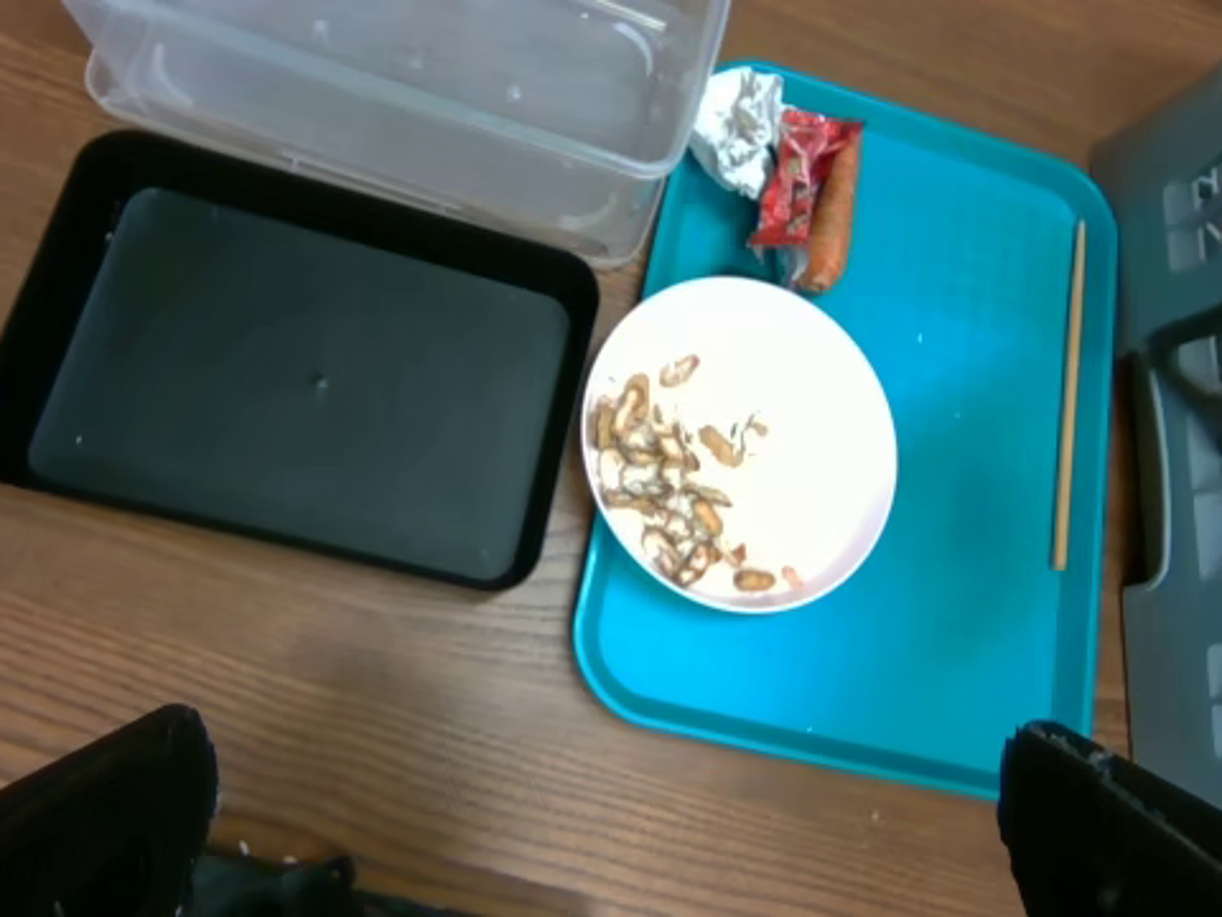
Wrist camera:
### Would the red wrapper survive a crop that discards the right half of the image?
no

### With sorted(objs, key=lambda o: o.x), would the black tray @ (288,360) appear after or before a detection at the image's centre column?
before

